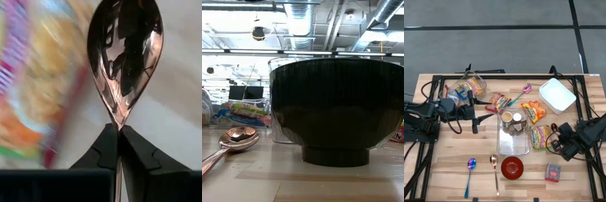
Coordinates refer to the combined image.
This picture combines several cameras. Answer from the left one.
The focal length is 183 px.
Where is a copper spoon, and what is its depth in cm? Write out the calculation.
Position in the image: (124, 51)
Edge pixels: (89, 66), (155, 66)
Span in the image = 155 - 89 = 66 px
Real span: about 3.6 cm
Depth = focal length * real span / span in the image = 183 * 3.6 / 66 = 10.0 cm
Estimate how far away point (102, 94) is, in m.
0.098
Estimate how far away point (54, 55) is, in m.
0.122
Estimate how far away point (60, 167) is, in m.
0.154
